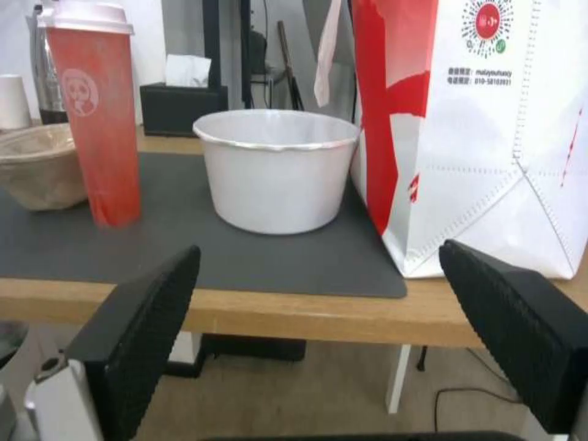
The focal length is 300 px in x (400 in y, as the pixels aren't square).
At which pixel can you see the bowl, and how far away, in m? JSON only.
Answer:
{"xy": [278, 171], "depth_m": 0.336}

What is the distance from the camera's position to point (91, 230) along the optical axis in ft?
1.202

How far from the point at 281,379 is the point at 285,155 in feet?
3.610

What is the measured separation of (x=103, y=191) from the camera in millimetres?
359

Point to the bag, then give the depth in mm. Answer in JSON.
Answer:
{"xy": [490, 135], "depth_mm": 274}

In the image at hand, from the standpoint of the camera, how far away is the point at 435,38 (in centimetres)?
26.1

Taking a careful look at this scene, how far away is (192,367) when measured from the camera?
4.106 feet

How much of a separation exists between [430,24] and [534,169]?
0.476ft

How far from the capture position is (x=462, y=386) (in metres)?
1.330

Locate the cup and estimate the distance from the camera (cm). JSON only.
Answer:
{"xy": [98, 116], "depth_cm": 33.0}

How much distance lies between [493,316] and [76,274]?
34.8 centimetres

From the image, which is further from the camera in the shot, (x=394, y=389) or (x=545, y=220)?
(x=394, y=389)

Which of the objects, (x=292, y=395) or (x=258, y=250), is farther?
(x=292, y=395)

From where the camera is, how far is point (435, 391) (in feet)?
4.247

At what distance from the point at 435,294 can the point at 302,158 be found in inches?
6.80

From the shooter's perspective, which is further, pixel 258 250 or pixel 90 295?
pixel 258 250

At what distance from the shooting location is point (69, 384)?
0.209 ft

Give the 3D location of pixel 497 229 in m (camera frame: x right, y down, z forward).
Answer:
(0.204, 0.006, 0.297)

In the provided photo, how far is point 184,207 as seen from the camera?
17.06 inches

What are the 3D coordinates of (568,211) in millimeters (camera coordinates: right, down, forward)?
(271, -9, 292)
